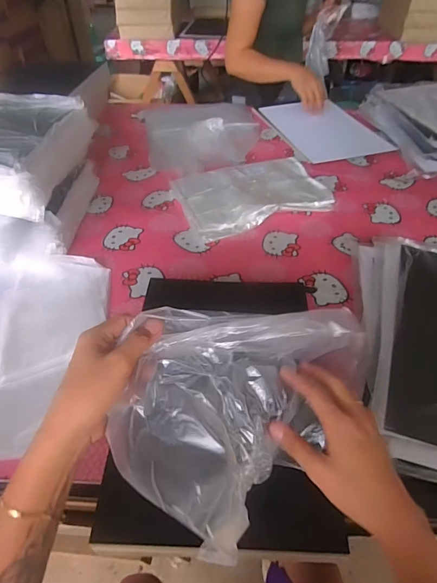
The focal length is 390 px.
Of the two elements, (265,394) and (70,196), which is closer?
(265,394)

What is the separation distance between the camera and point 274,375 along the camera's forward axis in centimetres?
41.6

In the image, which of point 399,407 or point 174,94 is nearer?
point 399,407

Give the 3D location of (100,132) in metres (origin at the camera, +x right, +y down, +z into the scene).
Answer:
(-0.354, -0.474, 1.178)

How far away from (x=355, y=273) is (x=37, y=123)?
0.651m

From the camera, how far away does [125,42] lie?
2097 mm

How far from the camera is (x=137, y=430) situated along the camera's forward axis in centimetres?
33.3

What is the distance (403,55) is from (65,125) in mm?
2108

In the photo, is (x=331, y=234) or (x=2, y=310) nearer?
(x=2, y=310)

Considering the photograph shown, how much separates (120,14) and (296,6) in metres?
1.131

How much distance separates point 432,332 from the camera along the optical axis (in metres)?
0.573

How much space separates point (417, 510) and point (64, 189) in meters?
0.799

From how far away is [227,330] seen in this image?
0.384 meters

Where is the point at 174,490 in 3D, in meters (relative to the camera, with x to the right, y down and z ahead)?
(-0.034, 0.155, 0.307)

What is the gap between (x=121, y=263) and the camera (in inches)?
29.81

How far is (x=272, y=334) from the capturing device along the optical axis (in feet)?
1.247

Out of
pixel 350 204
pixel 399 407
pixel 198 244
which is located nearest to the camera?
pixel 399 407

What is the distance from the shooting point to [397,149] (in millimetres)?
1061

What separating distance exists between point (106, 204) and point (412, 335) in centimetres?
69.4

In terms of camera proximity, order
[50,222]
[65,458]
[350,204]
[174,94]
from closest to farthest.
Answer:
[65,458]
[50,222]
[350,204]
[174,94]

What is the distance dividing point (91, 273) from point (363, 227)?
0.561 m

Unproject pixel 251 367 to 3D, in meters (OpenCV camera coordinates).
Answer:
(0.033, 0.077, 0.401)

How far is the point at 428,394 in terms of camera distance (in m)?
0.507
